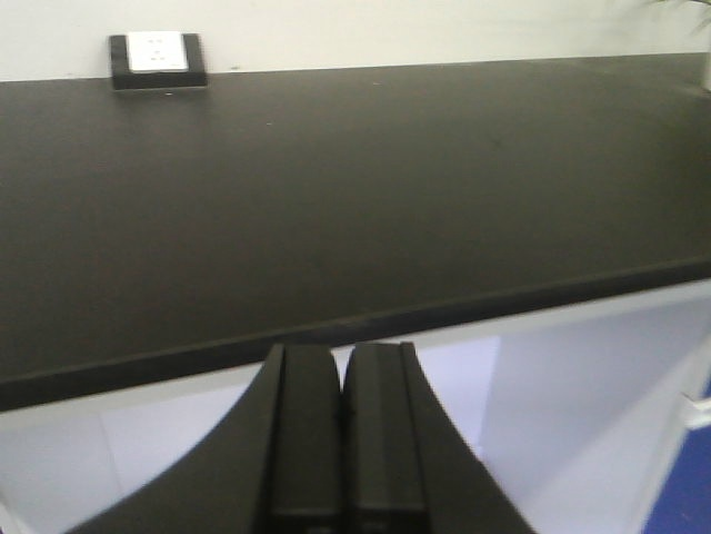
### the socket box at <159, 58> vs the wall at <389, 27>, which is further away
the wall

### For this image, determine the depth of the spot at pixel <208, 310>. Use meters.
0.38 m

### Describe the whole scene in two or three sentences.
A dark, nearly bare countertop runs across the view above pale panels, with a pale wall behind it. A black box with a white socket plate sits at the back left, and a bit of greenery shows at the top right. The dark gripper fingers reach in from the bottom, and there is a patch of blue at the lower right.

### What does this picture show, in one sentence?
It shows a robot gripper in front of a mostly empty dark counter with a power socket box near the wall.

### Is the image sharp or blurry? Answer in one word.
Blurry

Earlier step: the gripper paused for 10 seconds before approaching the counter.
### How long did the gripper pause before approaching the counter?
10 seconds

